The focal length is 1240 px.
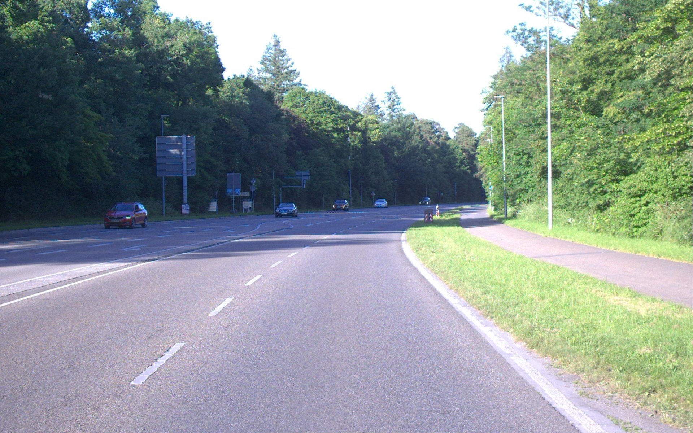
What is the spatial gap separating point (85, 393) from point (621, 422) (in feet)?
13.5

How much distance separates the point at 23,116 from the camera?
182ft

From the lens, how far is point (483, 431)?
27.2 feet

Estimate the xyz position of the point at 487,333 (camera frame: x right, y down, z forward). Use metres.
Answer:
(1.66, 1.40, 14.35)

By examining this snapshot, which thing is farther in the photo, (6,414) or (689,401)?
(689,401)

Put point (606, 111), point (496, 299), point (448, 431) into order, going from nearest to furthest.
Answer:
1. point (448, 431)
2. point (496, 299)
3. point (606, 111)

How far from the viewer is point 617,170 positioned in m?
45.9

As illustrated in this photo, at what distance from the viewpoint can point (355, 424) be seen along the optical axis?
8448 mm

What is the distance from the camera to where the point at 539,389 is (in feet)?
33.0

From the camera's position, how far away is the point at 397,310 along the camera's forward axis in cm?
1707

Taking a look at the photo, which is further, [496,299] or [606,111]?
[606,111]

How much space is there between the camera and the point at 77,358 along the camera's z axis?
38.7ft

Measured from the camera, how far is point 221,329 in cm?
1442

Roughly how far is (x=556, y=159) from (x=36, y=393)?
5625 cm

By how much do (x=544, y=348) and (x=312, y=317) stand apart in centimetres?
422

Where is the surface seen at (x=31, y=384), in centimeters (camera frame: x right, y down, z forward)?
(-254, 140, 1006)

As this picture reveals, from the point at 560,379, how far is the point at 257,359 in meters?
2.85

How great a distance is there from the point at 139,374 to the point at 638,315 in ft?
26.0

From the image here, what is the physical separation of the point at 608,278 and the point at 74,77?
36.2 metres

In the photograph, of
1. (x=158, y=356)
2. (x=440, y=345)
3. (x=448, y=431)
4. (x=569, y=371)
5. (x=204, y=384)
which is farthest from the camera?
(x=440, y=345)

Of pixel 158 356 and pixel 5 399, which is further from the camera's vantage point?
pixel 158 356

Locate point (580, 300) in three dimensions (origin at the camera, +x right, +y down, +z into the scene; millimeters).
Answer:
(3589, 1339, 18790)

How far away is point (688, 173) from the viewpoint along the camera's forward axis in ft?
124
